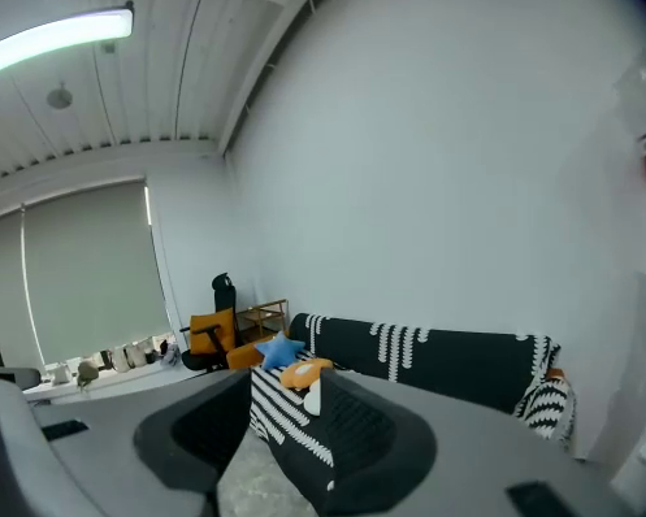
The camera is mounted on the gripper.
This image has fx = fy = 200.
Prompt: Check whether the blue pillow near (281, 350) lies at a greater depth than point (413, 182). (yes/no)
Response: yes

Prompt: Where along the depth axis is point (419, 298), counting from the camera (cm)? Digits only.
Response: 84

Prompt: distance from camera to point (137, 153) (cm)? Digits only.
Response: 145

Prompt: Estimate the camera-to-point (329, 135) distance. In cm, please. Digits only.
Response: 105

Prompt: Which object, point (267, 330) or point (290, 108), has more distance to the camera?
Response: point (267, 330)

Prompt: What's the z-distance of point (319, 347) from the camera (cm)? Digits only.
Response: 126

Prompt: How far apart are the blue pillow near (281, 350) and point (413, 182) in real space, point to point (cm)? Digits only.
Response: 120

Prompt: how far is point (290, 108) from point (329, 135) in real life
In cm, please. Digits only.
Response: 49

